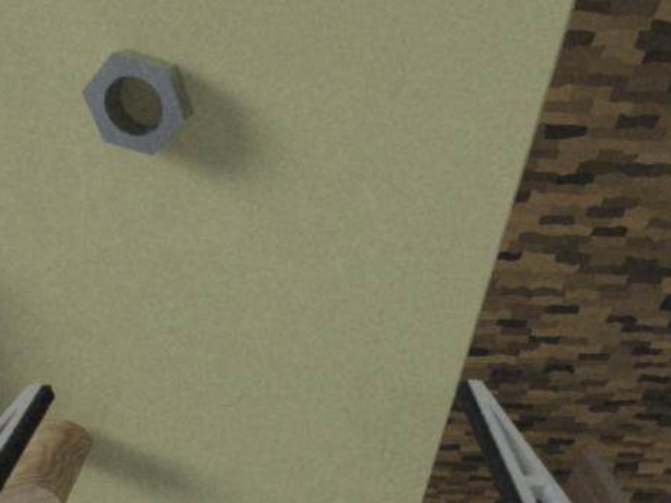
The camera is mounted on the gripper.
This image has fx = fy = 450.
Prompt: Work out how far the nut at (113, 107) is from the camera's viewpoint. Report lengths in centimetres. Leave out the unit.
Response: 13.0

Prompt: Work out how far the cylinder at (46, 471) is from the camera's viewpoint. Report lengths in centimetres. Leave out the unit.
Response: 17.9

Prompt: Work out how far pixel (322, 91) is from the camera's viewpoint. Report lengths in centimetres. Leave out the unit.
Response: 14.0

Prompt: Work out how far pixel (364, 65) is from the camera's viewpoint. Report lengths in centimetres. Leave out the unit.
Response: 13.8

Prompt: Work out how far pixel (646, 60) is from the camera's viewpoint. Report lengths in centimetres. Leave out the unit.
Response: 97.7

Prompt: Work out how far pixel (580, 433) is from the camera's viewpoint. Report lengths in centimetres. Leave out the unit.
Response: 152.3

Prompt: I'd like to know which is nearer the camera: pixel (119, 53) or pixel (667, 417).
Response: pixel (119, 53)

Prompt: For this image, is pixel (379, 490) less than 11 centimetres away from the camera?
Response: no

